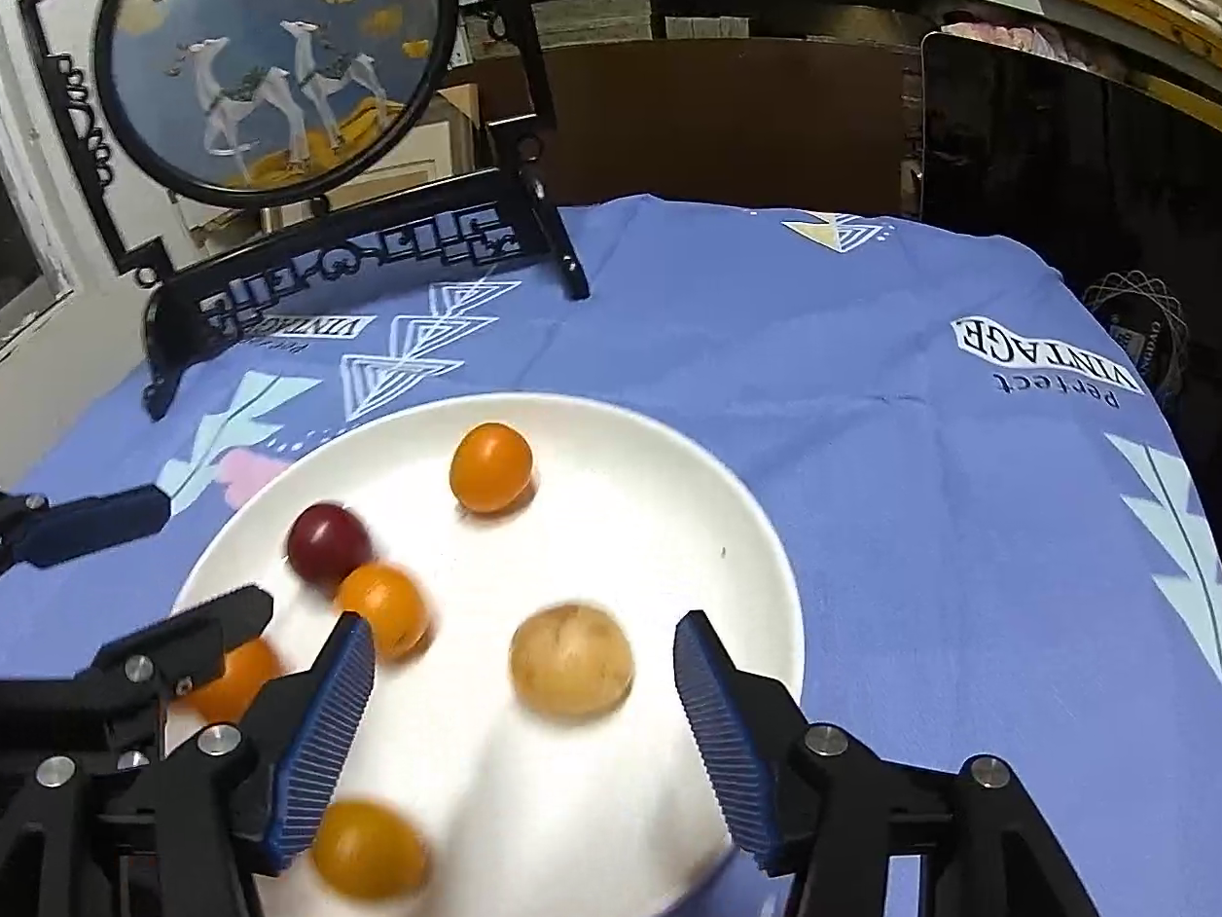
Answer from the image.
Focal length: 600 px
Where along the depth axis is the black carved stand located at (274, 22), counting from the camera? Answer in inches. I'd estimate 13 in.
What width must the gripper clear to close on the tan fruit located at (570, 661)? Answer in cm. About 4 cm.
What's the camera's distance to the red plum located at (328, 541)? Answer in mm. About 240 mm from the camera.
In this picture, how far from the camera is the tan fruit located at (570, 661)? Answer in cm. The depth is 19 cm.
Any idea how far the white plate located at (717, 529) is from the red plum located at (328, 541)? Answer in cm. I get 16 cm.
